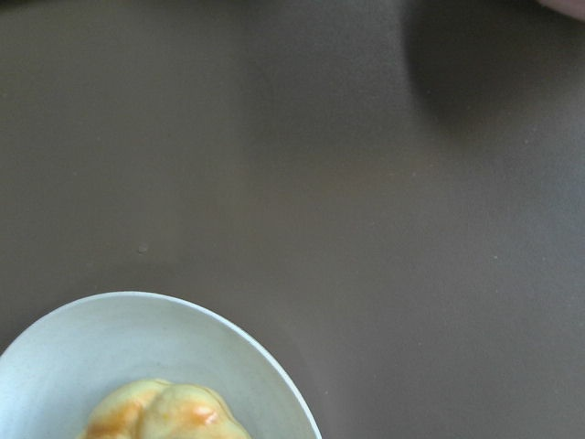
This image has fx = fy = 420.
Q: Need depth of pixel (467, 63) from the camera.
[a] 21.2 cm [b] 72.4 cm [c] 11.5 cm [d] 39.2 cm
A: [a] 21.2 cm
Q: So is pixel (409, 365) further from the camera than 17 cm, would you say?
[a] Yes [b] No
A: [a] Yes
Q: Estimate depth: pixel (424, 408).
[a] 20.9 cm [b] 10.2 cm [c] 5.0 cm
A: [a] 20.9 cm
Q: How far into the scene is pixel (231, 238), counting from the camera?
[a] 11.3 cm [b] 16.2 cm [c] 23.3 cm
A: [c] 23.3 cm
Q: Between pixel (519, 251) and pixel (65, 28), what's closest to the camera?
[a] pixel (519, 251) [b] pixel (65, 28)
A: [a] pixel (519, 251)
